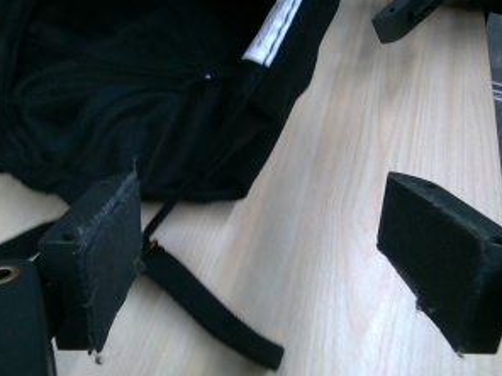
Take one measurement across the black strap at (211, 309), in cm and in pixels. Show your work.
True span ≈ 1.2 cm
Edges: (201, 323), (219, 301)
Span in pixels = sqrt((219 - 201)^2 + (323 - 301)^2) = 28 px
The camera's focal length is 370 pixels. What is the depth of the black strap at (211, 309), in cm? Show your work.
Depth = focal length * true span / span in pixels = 370 * 1.2 / 28 = 15.9 cm
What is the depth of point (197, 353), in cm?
15.7
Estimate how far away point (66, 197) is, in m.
0.19
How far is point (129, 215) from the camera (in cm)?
8.9
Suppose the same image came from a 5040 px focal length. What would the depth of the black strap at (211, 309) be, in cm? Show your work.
Depth = focal length * true span / span in pixels = 5040 * 1.2 / 28 = 216.0 cm
